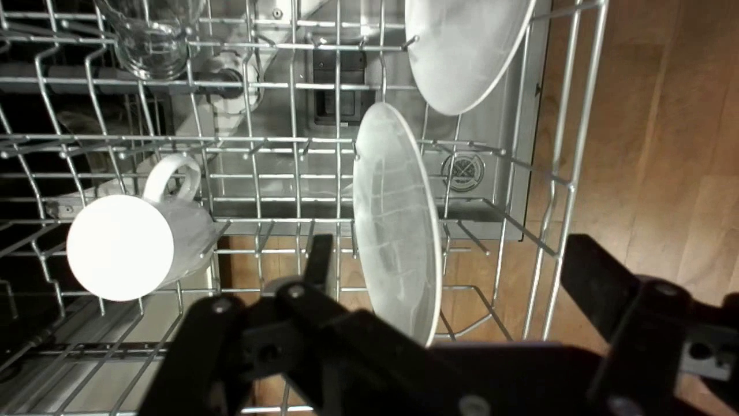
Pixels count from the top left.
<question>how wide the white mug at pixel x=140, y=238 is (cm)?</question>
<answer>7.6 cm</answer>
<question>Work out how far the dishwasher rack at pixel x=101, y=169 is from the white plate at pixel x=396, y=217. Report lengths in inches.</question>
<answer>12.2 in</answer>
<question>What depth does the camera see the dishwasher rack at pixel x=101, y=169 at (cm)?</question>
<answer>42.8 cm</answer>
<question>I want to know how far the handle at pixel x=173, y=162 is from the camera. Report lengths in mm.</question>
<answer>345 mm</answer>
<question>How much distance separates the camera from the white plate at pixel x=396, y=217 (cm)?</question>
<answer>33.8 cm</answer>
